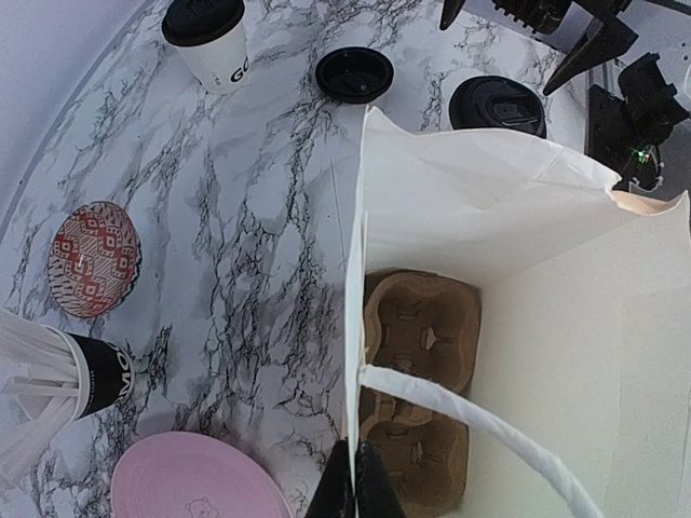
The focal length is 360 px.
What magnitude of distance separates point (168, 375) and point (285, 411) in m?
0.124

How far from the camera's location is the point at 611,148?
382 mm

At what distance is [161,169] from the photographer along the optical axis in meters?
0.369

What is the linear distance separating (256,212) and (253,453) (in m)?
0.242

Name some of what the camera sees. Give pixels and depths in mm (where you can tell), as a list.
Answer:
- patterned dish (95,260): 332 mm
- cardboard cup carrier (416,325)

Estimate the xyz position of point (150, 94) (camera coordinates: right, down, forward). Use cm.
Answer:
(-26.5, -22.6, 39.2)

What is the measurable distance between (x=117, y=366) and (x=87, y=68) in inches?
18.01

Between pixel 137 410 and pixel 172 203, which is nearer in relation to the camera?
pixel 137 410

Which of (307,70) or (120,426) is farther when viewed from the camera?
(307,70)

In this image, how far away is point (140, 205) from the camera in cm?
36.0

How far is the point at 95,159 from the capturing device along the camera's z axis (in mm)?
371

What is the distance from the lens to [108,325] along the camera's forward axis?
33.1 centimetres

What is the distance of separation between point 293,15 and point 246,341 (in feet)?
1.425

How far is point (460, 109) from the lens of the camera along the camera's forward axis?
26.8cm

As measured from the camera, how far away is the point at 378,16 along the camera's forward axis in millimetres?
429

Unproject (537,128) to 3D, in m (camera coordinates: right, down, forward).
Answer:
(0.150, -0.111, 0.256)

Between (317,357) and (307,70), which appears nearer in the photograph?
(317,357)

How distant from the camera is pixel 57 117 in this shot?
385mm
